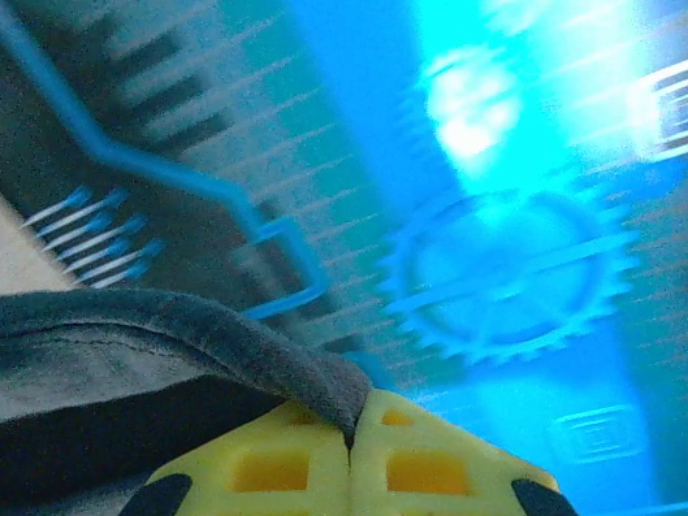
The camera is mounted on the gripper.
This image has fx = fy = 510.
Could you check if the point at (606, 14) is closer to the camera than 0.7 m? True or false?
true
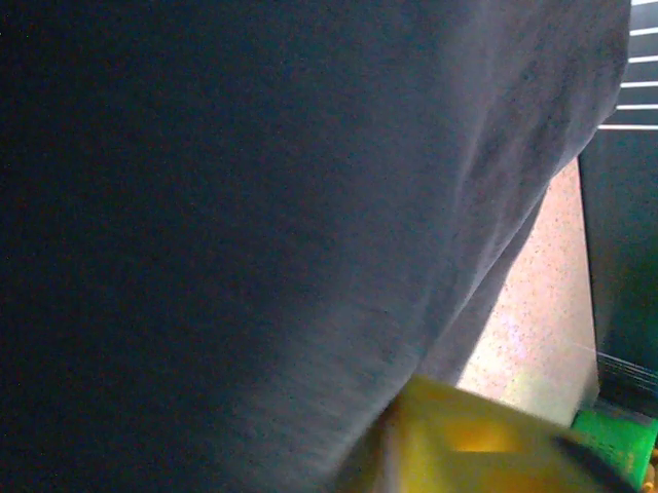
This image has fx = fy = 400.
Could you check if the point at (286, 372) is closer to the camera than 0.05 m? True or false?
false
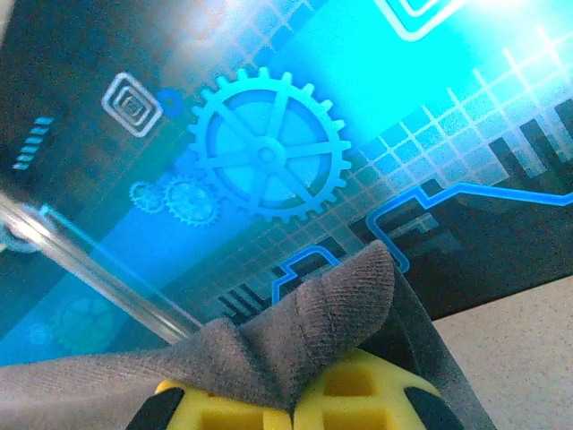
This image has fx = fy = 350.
Could you check if the point at (487, 32) is closer to the camera than 0.2 m? True or false?
false
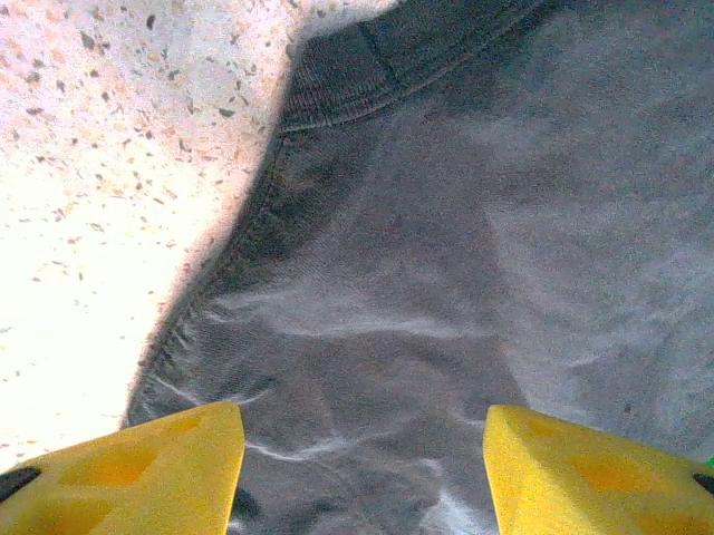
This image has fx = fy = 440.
Could you check if the point at (579, 339) is closer to the camera than 0.2 m? True or false?
false
